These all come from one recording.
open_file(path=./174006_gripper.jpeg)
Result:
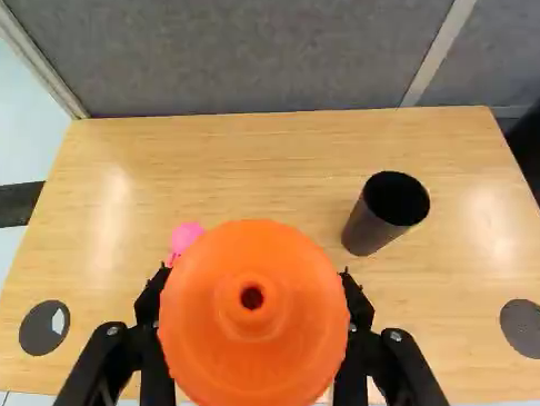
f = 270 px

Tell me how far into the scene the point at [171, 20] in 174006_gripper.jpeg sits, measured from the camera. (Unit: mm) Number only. 503
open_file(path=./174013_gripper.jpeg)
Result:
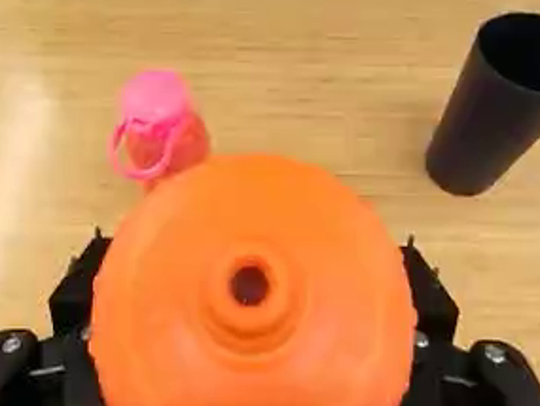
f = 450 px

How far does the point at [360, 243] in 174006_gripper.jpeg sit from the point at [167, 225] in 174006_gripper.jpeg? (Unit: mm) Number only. 375
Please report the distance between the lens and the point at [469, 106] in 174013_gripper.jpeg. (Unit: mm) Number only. 370
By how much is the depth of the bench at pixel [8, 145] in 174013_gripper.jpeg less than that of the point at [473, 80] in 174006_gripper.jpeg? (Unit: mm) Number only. 177
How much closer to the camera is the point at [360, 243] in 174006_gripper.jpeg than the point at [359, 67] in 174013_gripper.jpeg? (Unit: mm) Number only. 95
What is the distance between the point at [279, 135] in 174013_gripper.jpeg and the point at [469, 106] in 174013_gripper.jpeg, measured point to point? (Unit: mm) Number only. 201
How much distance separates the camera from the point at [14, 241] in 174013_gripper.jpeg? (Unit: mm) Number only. 437
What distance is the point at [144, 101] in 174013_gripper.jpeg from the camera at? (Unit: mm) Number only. 304
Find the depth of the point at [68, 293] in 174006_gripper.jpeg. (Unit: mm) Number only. 468
